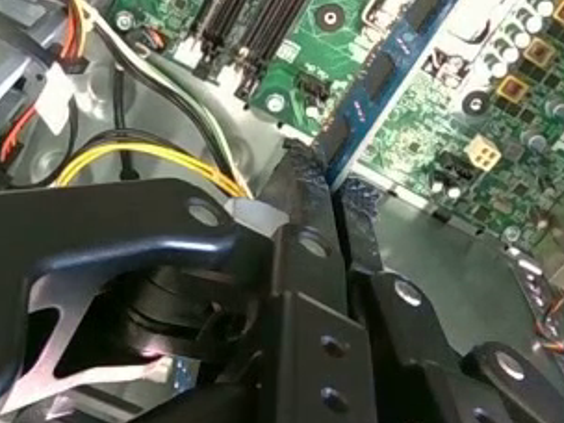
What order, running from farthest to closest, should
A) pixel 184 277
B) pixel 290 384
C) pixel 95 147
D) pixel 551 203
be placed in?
1. pixel 551 203
2. pixel 95 147
3. pixel 184 277
4. pixel 290 384

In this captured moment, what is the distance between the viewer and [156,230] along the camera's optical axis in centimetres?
10.4

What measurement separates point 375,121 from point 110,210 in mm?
77

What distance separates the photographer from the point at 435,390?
0.309 feet

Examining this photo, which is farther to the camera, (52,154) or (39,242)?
(52,154)

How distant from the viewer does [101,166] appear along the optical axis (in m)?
0.350

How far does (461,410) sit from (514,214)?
0.278m

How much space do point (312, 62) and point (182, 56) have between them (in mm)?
55

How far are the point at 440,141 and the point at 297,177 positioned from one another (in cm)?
19.4

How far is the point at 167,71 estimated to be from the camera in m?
0.322

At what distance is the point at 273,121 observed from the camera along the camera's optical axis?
339mm

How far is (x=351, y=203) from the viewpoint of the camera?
5.99 inches

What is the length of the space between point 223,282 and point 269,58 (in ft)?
0.703

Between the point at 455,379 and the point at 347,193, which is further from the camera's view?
the point at 347,193

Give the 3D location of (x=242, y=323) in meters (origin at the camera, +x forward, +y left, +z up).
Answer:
(0.114, 0.006, -0.018)

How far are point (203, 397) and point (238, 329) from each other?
0.100 ft

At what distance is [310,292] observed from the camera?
0.359 ft

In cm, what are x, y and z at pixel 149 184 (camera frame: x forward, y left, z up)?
(11.5, 2.1, 0.4)

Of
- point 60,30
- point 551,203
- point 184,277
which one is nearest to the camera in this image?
point 184,277

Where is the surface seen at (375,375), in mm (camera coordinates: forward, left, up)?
(108, -14, -24)

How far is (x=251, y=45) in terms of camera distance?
309 mm

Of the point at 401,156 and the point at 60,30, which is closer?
the point at 60,30

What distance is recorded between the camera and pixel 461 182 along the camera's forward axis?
0.343 metres
